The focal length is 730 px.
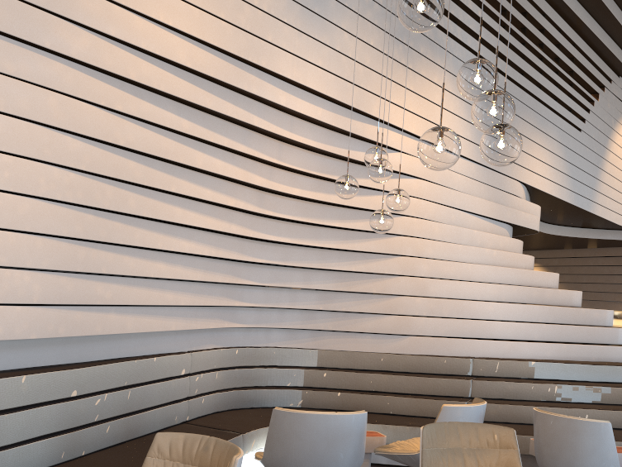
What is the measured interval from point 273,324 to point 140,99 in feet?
8.59

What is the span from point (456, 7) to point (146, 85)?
3987 millimetres

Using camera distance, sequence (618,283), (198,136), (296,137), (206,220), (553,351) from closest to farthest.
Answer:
1. (198,136)
2. (206,220)
3. (296,137)
4. (553,351)
5. (618,283)

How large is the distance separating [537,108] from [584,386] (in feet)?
12.6

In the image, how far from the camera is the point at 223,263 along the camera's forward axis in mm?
5499

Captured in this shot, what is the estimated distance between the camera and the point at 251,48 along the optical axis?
4894 millimetres

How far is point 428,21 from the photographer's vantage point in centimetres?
266

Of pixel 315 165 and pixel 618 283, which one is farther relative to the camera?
pixel 618 283

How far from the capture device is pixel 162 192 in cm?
460

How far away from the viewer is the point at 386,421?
237 inches

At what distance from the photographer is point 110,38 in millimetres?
4085

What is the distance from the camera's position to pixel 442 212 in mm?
7068

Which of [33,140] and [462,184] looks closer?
[33,140]

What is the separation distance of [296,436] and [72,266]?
1527 millimetres

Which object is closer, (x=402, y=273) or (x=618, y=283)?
(x=402, y=273)

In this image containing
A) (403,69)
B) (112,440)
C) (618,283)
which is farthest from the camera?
(618,283)

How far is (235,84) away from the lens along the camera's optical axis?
4.83 m

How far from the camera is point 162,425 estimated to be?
198 inches

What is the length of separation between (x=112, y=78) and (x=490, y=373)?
4275 millimetres

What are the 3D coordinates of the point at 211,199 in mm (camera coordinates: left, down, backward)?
(674, -224, -4989)

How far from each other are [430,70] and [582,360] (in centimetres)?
317

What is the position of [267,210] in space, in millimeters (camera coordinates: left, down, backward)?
(333, -172, -5625)

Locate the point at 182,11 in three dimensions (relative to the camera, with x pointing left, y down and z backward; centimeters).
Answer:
(75, -127, -441)
